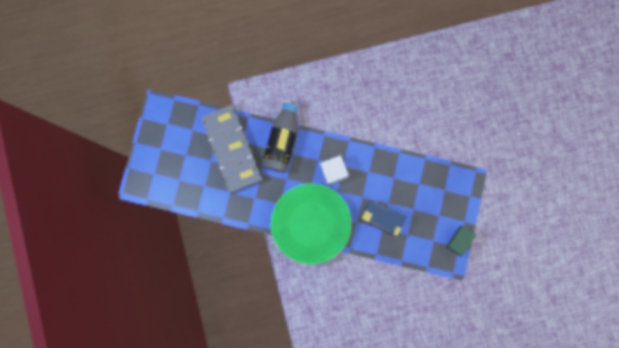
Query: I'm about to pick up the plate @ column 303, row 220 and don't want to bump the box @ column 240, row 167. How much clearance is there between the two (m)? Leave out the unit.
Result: 0.05
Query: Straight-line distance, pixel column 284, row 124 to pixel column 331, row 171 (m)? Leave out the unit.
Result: 0.12
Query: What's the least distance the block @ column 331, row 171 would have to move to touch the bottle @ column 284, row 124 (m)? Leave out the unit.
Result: 0.06
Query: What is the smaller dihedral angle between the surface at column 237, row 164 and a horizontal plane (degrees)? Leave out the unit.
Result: 0
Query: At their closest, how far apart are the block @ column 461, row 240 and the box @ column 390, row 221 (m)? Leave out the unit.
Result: 0.09
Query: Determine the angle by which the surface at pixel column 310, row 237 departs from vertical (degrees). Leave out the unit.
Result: 88
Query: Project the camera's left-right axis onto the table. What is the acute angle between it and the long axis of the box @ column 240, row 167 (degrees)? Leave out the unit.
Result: 68
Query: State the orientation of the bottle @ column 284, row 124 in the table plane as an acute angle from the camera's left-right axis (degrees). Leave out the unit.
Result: 76
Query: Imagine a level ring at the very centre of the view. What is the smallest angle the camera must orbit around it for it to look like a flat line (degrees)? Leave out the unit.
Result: 83
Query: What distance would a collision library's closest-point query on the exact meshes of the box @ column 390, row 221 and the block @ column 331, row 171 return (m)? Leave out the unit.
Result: 0.06
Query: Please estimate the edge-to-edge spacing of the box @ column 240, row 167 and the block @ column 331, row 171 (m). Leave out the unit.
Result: 0.11
